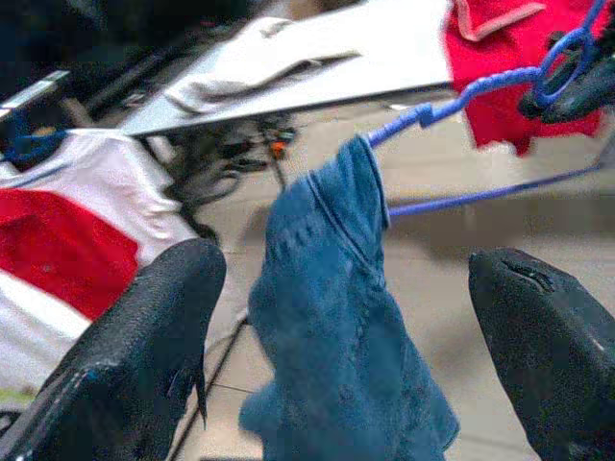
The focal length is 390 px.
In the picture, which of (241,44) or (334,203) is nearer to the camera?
(334,203)

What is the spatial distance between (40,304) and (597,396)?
0.778 m

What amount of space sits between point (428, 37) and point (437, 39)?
0.031 metres

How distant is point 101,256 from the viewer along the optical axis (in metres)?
0.779

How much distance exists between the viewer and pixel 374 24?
100.0 centimetres

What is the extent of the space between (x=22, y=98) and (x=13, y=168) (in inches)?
5.61

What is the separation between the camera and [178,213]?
37.93 inches

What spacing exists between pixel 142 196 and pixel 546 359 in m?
0.927

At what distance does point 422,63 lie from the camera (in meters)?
0.743

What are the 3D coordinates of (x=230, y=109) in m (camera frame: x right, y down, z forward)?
(-0.174, -0.270, 0.852)

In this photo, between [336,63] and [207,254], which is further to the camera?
[336,63]

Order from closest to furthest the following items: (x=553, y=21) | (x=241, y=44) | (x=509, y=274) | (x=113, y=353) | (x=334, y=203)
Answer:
(x=113, y=353)
(x=509, y=274)
(x=334, y=203)
(x=553, y=21)
(x=241, y=44)

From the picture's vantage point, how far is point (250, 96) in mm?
867

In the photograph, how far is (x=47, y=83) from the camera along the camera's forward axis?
0.781 metres

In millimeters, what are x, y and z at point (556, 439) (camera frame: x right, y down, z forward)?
(43, 36, 68)

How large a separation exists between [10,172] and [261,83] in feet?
1.797

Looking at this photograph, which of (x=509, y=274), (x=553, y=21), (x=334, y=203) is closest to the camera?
(x=509, y=274)

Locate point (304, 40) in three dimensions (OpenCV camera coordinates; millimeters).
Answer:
(-13, -477, 963)

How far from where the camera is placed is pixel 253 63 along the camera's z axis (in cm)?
91.5

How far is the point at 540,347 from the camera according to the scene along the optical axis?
7.1 centimetres

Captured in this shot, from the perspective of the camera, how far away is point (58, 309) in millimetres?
675

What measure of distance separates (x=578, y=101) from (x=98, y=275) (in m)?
0.834
